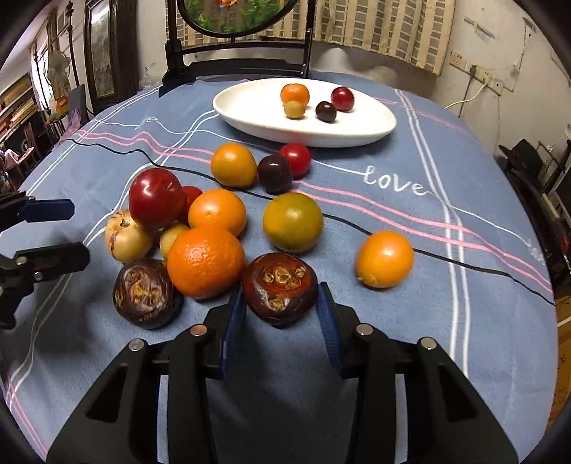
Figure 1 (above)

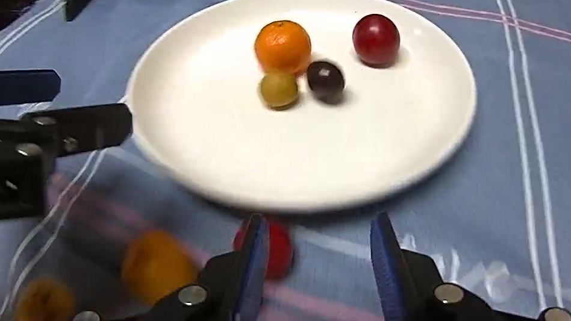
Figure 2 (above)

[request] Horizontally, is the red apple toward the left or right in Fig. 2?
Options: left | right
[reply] right
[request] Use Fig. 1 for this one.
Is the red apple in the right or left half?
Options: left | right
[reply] left
